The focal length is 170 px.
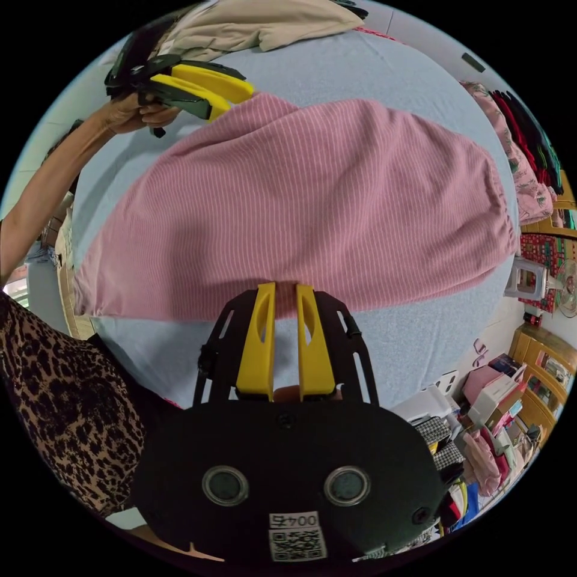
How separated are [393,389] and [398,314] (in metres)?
0.133

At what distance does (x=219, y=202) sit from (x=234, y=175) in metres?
0.036

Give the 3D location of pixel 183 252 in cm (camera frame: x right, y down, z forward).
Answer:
(-13.7, -5.4, 18.9)

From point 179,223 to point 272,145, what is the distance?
0.148 meters

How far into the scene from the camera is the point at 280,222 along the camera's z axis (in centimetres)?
16.7

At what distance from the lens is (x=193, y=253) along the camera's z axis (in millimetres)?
187

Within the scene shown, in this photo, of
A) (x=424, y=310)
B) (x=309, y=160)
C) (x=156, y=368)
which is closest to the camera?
(x=309, y=160)

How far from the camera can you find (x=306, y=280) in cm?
17.7

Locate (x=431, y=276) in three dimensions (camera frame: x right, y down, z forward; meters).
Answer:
(0.169, -0.021, 0.154)

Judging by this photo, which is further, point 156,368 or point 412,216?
point 156,368

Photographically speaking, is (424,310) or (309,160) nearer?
(309,160)

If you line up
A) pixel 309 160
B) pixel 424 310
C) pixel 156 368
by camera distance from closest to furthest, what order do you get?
1. pixel 309 160
2. pixel 424 310
3. pixel 156 368

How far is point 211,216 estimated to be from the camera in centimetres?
17.3

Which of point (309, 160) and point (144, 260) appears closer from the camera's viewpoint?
point (309, 160)

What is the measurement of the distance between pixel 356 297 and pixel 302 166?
0.149 m

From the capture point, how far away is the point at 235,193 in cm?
16.3

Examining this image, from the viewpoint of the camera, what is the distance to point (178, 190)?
0.539 ft

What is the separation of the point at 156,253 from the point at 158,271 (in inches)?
1.08

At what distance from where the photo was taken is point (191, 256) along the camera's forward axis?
18.9 cm

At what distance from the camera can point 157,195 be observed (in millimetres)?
166

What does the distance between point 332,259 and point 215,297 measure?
0.477 feet

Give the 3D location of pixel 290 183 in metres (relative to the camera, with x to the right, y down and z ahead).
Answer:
(0.001, -0.112, 0.148)

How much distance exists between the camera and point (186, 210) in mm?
174
